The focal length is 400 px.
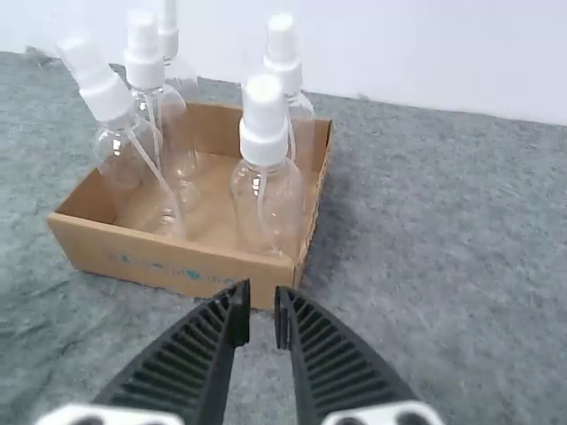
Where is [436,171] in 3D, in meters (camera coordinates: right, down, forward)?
(0.133, -0.039, 0.370)

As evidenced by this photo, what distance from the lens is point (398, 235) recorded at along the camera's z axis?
0.998 ft

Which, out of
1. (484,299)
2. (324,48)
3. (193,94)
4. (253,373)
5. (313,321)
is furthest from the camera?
(324,48)

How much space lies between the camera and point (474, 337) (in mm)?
243

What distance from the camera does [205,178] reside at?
1.124ft

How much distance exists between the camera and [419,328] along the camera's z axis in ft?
0.800

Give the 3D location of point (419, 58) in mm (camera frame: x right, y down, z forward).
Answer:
(134, -163, 421)

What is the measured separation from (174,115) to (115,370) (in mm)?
168

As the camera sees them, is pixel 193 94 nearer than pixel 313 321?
No

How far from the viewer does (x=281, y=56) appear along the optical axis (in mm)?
231

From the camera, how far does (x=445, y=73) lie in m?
0.424

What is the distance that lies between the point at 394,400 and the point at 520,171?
0.358 metres

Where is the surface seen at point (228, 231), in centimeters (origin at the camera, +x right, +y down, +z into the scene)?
(-4.9, 1.4, 30.4)

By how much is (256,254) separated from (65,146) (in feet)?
0.910

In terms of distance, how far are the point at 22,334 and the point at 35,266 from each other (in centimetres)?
5.0

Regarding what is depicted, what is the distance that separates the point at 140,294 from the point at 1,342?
0.079 metres

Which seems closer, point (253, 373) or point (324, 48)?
point (253, 373)

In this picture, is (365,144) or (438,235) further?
(365,144)

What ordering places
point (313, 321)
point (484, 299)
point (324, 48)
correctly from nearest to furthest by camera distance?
point (313, 321) → point (484, 299) → point (324, 48)

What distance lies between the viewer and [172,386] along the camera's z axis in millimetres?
86

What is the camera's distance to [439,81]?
0.432 m

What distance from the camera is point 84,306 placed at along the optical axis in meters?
0.248

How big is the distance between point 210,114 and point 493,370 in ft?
0.918
